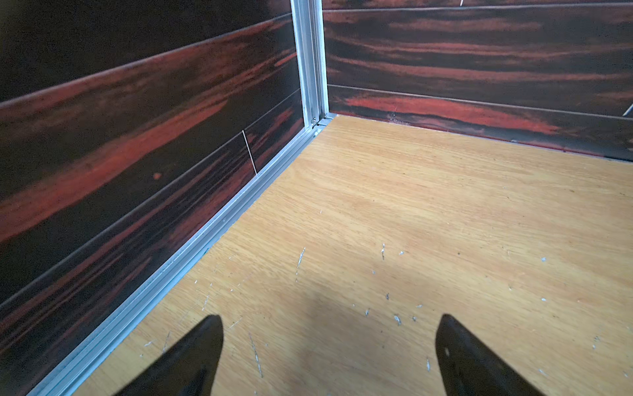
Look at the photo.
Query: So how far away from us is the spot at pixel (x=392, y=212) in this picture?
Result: 259 millimeters.
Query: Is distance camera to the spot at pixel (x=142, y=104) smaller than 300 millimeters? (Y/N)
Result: Y.
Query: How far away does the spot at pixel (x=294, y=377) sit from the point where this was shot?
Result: 159 millimeters.
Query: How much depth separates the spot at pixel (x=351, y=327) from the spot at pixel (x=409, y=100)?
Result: 200 millimeters.
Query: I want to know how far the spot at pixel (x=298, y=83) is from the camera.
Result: 412 millimeters.
